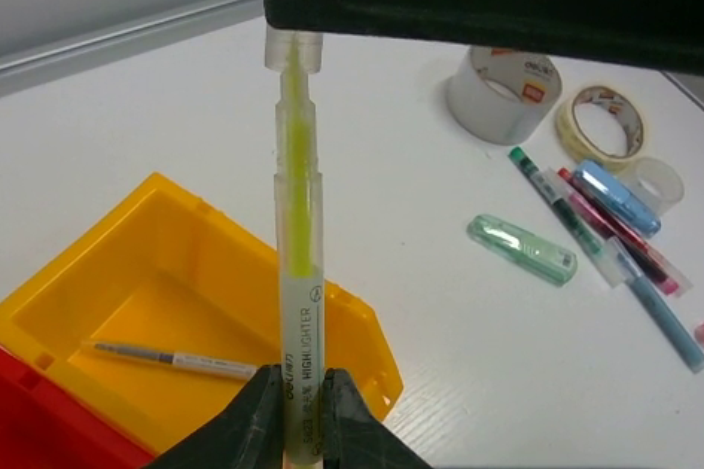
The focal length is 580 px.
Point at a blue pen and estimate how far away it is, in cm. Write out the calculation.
Pixel: (654, 304)
Edge pixels: (608, 241), (702, 368)
Size in the image = sqrt((702 - 608)^2 + (368 - 241)^2) = 158 px
True size ≈ 11.6 cm
Distance = focal length * true size / size in the image = 580 * 11.6 / 158 = 42.6 cm
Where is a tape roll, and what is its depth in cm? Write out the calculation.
Pixel: (497, 118)
Edge pixels: (459, 64), (544, 117)
Size in the image = sqrt((544 - 459)^2 + (117 - 64)^2) = 100 px
True size ≈ 8.2 cm
Distance = focal length * true size / size in the image = 580 * 8.2 / 100 = 47.6 cm
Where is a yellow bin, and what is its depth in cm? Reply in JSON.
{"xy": [167, 274], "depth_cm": 36.2}
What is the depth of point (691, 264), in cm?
48.0
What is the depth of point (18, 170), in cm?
37.8
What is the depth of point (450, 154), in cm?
47.2
